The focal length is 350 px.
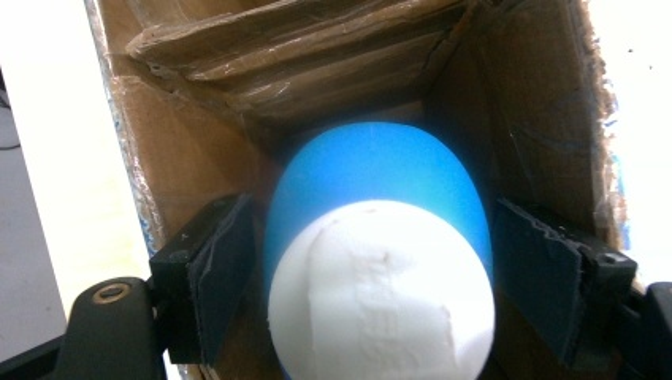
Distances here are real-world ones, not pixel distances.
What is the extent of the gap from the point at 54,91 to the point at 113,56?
0.896ft

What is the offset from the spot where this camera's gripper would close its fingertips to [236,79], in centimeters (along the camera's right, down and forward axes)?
(-4.4, -4.6, 0.6)

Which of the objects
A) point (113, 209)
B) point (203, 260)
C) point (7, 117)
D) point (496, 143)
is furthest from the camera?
point (7, 117)

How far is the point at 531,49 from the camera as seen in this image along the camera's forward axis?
0.085 meters

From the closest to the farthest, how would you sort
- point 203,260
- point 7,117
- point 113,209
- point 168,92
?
1. point 203,260
2. point 168,92
3. point 113,209
4. point 7,117

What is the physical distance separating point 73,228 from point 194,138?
0.832 ft

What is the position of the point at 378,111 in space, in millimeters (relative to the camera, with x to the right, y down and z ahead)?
(27, -51, 223)

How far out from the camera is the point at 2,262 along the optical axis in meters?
1.035

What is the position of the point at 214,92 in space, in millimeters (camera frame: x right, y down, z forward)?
(-43, -35, 122)

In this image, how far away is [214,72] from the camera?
0.109 metres

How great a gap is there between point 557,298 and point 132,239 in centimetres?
29.4

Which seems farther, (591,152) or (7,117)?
(7,117)

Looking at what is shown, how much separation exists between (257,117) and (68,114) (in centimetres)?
22.2

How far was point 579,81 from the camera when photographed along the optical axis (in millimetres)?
72

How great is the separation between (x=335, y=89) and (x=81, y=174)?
0.244 meters

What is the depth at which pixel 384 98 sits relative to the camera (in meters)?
0.198

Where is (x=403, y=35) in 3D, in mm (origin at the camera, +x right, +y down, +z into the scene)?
(23, -53, 118)

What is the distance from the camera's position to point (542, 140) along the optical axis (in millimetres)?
89

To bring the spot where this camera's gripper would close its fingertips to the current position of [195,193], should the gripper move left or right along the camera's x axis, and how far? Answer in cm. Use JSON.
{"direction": "left", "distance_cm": 4.5}

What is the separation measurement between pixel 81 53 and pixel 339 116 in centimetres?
23.0

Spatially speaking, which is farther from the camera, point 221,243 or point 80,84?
point 80,84

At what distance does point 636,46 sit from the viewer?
0.225 meters

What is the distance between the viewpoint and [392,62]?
140 mm

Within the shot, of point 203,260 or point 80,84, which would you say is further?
point 80,84

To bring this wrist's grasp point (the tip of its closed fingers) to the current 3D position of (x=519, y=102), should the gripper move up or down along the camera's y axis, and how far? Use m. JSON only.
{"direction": "up", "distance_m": 0.032}

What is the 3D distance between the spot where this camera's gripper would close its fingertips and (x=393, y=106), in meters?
0.126

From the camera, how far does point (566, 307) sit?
66 millimetres
